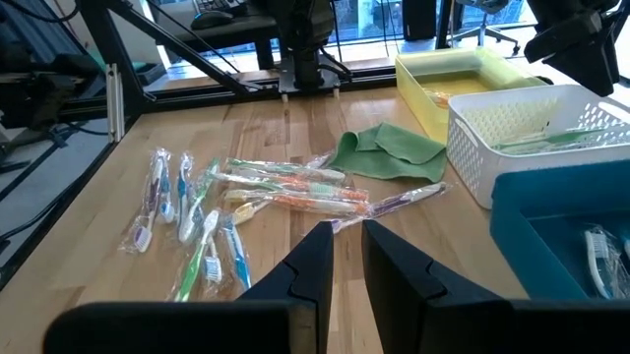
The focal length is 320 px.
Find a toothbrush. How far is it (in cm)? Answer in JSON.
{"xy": [211, 221], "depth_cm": 37.5}
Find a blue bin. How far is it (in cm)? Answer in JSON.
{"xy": [552, 201], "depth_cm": 34.7}
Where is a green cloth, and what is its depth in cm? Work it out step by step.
Location: (386, 152)
Edges: (340, 140), (444, 165)
Span in pixels = sqrt((444 - 340)**2 + (165 - 140)**2) = 107 px
Actual span ~ 15.5 cm
Distance = focal length * actual span / span in pixels = 320 * 15.5 / 107 = 46.4 cm
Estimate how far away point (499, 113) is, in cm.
44.2
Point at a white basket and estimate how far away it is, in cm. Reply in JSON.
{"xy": [490, 116], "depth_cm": 44.3}
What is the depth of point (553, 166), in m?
0.324
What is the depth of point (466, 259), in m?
0.328
